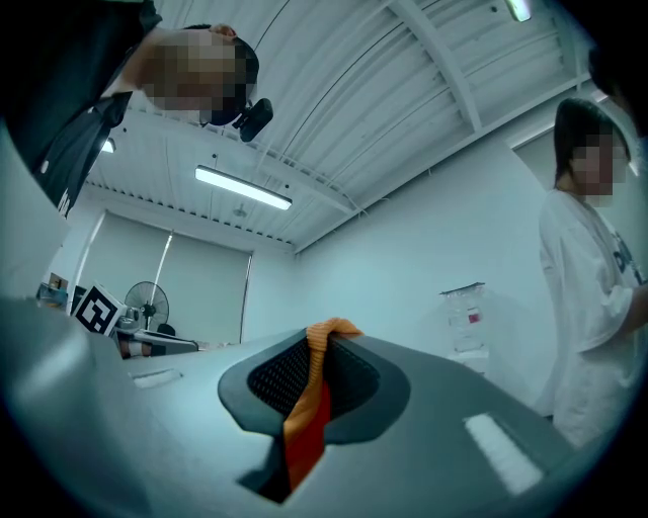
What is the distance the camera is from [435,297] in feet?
3.969

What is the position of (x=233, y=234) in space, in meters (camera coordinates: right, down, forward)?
(-1.770, -0.440, 2.759)

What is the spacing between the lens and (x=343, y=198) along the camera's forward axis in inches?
81.92

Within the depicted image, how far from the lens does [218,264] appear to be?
2615 mm

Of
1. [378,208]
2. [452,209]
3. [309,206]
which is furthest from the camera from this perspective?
[309,206]

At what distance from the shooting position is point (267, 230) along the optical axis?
2930 millimetres

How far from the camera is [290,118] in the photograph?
1124 mm

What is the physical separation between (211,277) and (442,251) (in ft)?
11.461

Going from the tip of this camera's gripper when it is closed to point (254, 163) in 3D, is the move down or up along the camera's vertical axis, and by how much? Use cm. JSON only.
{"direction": "up", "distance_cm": 100.9}

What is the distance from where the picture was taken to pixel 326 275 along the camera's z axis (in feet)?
8.452

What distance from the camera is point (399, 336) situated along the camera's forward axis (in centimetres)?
138.9

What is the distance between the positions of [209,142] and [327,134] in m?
1.192

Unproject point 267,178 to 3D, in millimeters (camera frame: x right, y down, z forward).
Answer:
(-708, -1001, 1779)

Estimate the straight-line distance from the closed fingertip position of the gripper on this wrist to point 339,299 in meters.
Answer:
2.192

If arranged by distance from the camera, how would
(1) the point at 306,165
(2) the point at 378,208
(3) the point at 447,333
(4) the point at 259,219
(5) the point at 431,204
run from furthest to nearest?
1. (4) the point at 259,219
2. (2) the point at 378,208
3. (1) the point at 306,165
4. (5) the point at 431,204
5. (3) the point at 447,333

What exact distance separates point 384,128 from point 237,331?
3715 millimetres

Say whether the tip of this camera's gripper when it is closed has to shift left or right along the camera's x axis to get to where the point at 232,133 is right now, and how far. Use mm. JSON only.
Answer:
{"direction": "left", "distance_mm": 915}

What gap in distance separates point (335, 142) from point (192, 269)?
3.050 m

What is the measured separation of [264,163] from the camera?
55.55 inches

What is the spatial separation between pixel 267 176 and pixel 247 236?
5.121 ft

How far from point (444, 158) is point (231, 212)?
3.207 m

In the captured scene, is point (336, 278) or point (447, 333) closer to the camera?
point (447, 333)

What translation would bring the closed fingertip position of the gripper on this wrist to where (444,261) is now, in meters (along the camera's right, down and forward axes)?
(1.147, -0.005, 1.104)

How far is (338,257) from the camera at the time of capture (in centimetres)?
243.1

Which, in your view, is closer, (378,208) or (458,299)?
(458,299)

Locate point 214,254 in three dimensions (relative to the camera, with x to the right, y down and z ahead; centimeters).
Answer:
(-211.0, -3.9, 260.8)
